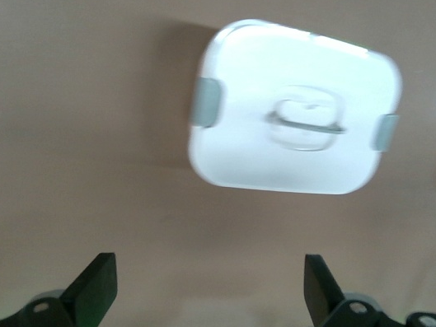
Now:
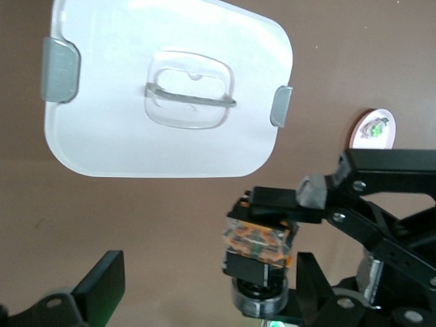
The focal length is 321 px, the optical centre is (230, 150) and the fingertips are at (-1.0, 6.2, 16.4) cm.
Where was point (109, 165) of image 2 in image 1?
[234, 178]
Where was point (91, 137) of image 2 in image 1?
[224, 154]
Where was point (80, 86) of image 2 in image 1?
[221, 115]
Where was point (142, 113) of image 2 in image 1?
[264, 136]
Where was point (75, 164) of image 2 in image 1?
[210, 175]
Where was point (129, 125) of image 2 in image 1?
[253, 146]
